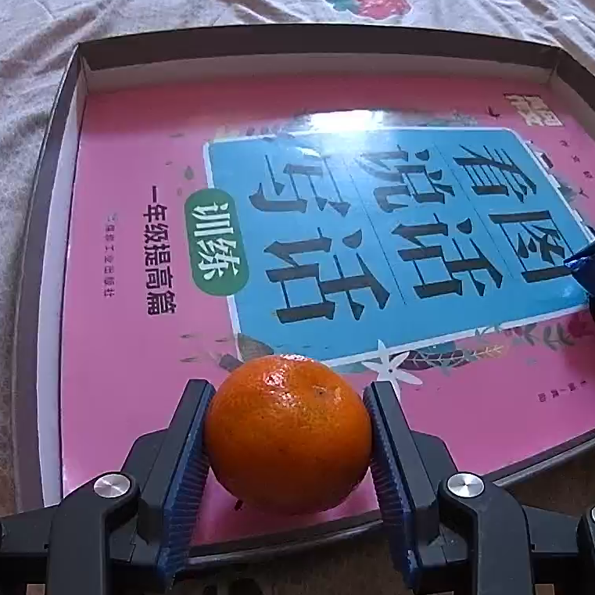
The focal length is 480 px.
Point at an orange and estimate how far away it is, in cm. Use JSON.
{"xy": [286, 425], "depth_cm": 9.2}
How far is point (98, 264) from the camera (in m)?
0.164
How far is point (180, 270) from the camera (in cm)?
16.7
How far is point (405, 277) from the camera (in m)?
0.173
